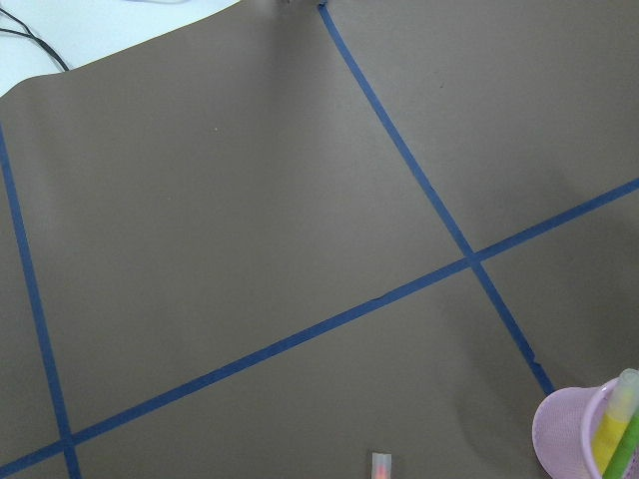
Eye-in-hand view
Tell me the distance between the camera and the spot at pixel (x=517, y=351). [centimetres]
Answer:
Approximately 41.1 centimetres.
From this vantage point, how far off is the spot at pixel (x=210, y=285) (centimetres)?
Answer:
About 44.9 centimetres from the camera.
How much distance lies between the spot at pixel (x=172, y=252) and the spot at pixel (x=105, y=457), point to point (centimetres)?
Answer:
19.1 centimetres
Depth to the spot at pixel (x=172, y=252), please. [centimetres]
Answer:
Depth: 46.2 centimetres.
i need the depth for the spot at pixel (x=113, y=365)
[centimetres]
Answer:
Maybe 42.8 centimetres.
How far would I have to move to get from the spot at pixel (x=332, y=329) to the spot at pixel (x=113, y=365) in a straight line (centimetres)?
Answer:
Around 20.6 centimetres.
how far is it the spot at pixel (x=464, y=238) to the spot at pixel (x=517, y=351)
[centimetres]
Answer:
Close to 11.4 centimetres.
